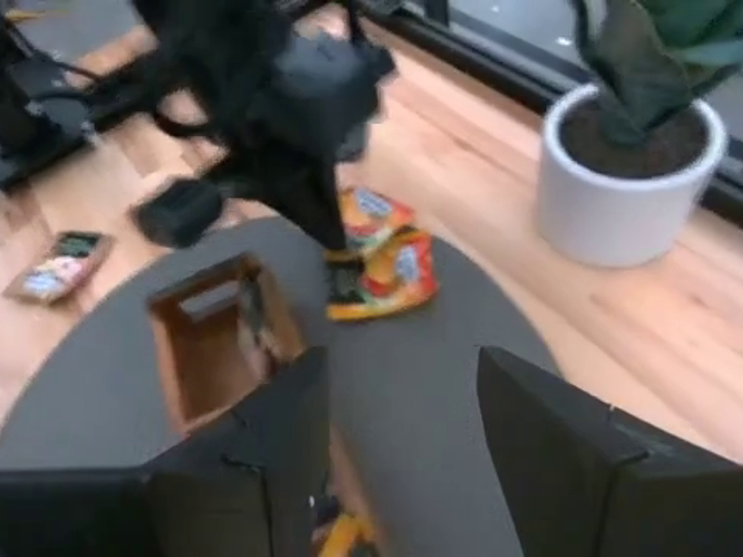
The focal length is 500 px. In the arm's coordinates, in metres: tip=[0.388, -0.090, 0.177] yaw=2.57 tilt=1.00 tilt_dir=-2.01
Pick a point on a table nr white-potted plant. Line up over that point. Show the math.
Table nr white-potted plant: pixel (633, 132)
Going straight down, the gripper lands at: (458, 526)
Gap right in the image ≈ 0.122 m
Gap up in the image ≈ 0.181 m
Image right, in the arm's axes = (cos(yaw), sin(yaw)) = (cos(2.57), sin(2.57)) = (-0.841, 0.541)
Image up, in the arm's axes = (-sin(yaw), cos(yaw)) = (-0.541, -0.841)
Move = gap right * image right + gap up * image up = 0.122 * (-0.841, 0.541) + 0.181 * (-0.541, -0.841) = (-0.201, -0.086) m
Goal = tip + move = (0.388, -0.090) + (-0.201, -0.086) = (0.187, -0.176) m
Distance to move = sqrt((-0.201)^2 + (-0.086)^2) = 0.219 m
Already lined up (within 0.02 m)? 0.219 >= 0.02, so no
